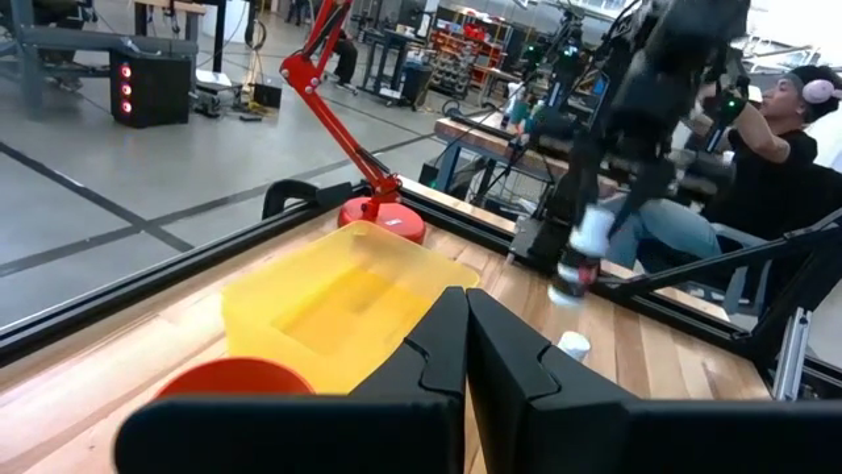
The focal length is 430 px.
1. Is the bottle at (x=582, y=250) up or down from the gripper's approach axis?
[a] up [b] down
[b] down
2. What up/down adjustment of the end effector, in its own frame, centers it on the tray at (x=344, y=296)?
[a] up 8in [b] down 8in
[b] down 8in
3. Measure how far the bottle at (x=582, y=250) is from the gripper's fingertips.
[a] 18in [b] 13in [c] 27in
[b] 13in
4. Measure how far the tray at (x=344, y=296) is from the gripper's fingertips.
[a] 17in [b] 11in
[a] 17in
